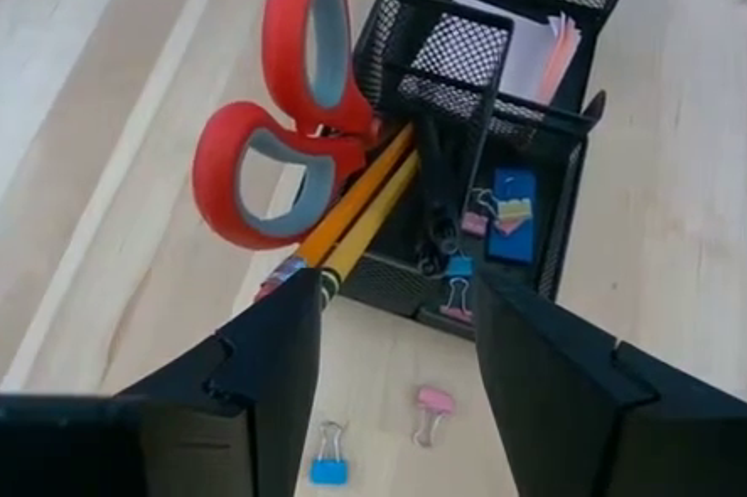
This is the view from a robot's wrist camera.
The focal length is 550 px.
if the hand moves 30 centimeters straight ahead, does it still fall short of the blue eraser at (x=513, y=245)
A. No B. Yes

A.

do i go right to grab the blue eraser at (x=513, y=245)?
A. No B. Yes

B.

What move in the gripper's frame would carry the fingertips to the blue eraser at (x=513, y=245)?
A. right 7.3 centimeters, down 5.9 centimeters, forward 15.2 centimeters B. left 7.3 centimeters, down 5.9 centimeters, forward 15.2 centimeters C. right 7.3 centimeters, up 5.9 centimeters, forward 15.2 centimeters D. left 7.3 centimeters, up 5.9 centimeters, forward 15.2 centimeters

A.

